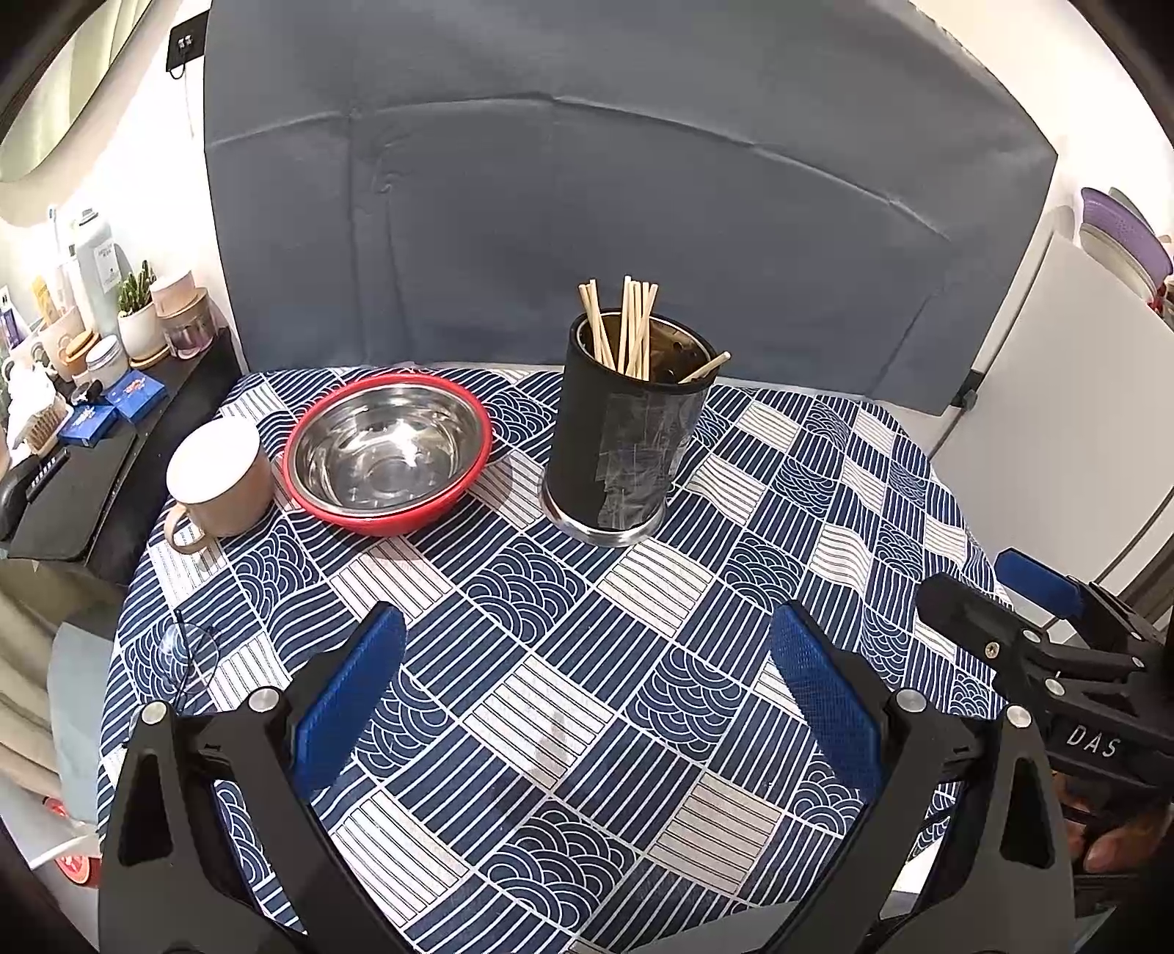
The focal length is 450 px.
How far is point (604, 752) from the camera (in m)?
0.260
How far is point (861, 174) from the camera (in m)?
0.358
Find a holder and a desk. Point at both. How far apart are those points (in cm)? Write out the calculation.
Holder: pixel (632, 441), depth: about 29.9 cm
Desk: pixel (588, 661), depth: about 30.5 cm
Gap in the image plane: about 15.8 cm
Depth gap = 30.5 - 29.9 = 0.6 cm
Total distance = sqrt(gap in the image plane^2 + depth gap^2) = sqrt(15.8^2 + 0.6^2) = 15.8 cm
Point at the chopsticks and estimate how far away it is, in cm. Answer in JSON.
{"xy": [624, 327], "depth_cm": 33.4}
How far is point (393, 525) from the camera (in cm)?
30.2
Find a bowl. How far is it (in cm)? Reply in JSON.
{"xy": [389, 456], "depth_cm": 38.1}
